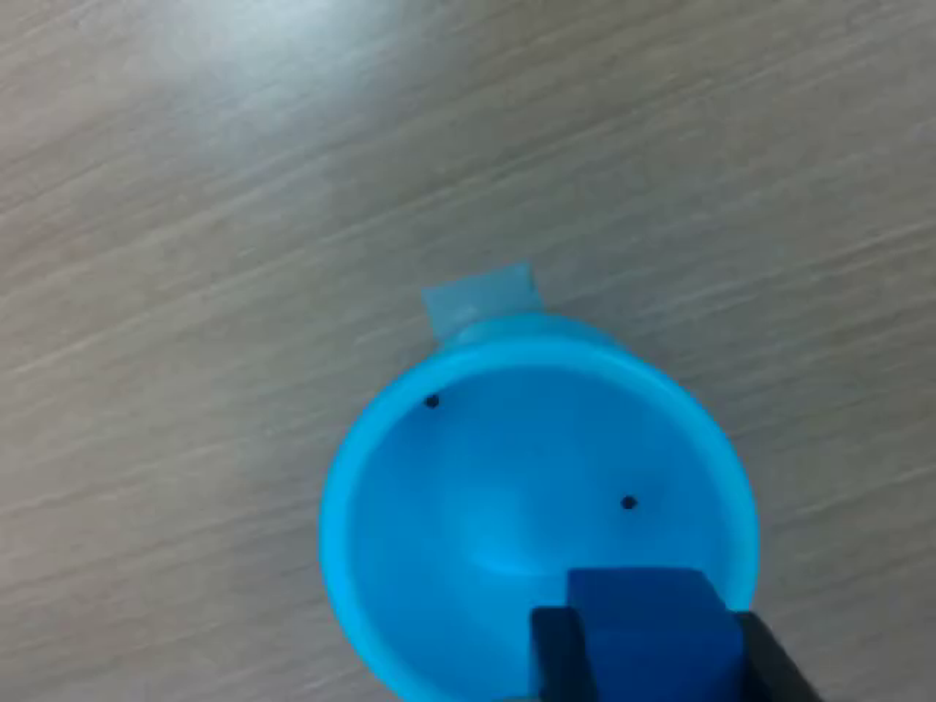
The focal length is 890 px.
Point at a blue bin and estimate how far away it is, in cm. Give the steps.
Position in the image: (351, 505)
Opposite edges: (325, 578), (715, 424)
Size in the image = sqrt((715 - 325)**2 + (578 - 424)**2) = 419 px
Physical size ~ 9.7 cm
Distance from the camera = focal length * physical size / size in the image = 890 * 9.7 / 419 = 20.6 cm
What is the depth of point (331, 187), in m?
0.261
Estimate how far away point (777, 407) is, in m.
0.268
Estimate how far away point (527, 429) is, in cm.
27.0
